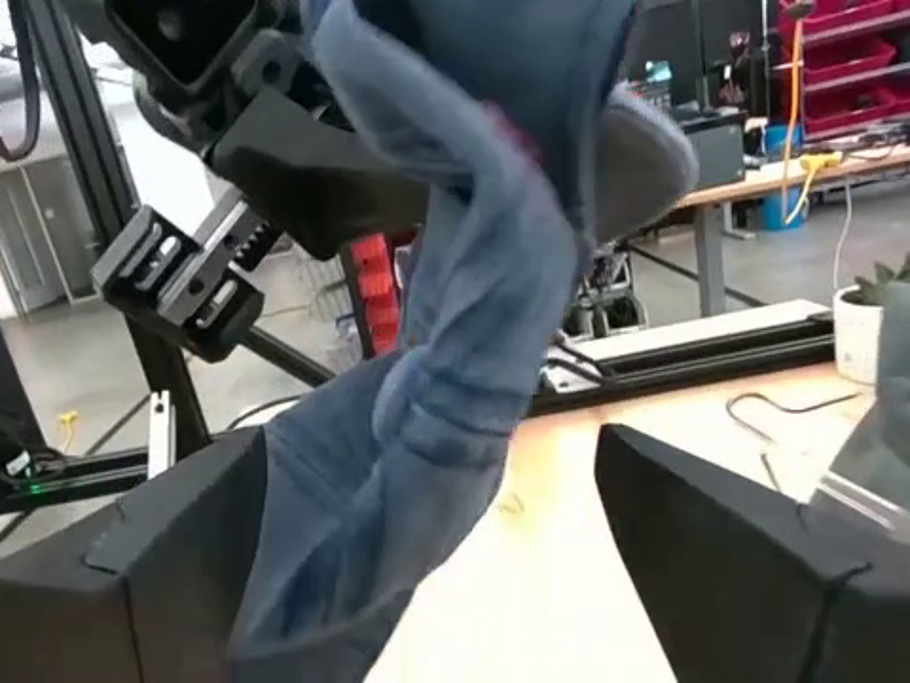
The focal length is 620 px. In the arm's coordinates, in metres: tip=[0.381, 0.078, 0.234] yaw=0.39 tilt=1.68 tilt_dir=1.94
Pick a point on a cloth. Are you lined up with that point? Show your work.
Cloth: pixel (510, 192)
Going straight down, the gripper lands at: (436, 483)
Error right in the picture: about 0.025 m
Error up in the picture: about 0.005 m
Picture right, in the arm's axes = (cos(yaw), sin(yaw)) = (cos(0.39), sin(0.39)) = (0.925, 0.380)
Picture up, in the arm's axes = (-sin(yaw), cos(yaw)) = (-0.380, 0.925)
Move = error right * picture right + error up * picture up = 0.025 * (0.925, 0.380) + 0.005 * (-0.380, 0.925) = (0.021, 0.014) m
New position = tip + move = (0.381, 0.078) + (0.021, 0.014) = (0.402, 0.092) m
Distance to move = sqrt(0.021^2 + 0.014^2) = 0.025 m
Lined up (within 0.02 m)? 0.025 >= 0.02, so no
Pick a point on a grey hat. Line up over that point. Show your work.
Grey hat: pixel (907, 452)
Going straight down, the gripper lands at: (436, 483)
Error right in the picture: about 0.238 m
Error up in the picture: about 0.193 m
Picture right, in the arm's axes = (cos(yaw), sin(yaw)) = (cos(0.39), sin(0.39)) = (0.925, 0.380)
Picture up, in the arm's axes = (-sin(yaw), cos(yaw)) = (-0.380, 0.925)
Move = error right * picture right + error up * picture up = 0.238 * (0.925, 0.380) + 0.193 * (-0.380, 0.925) = (0.147, 0.269) m
New position = tip + move = (0.381, 0.078) + (0.147, 0.269) = (0.528, 0.347) m
Distance to move = sqrt(0.147^2 + 0.269^2) = 0.307 m
Lined up before the move (within 0.02 m)? 0.307 >= 0.02, so no
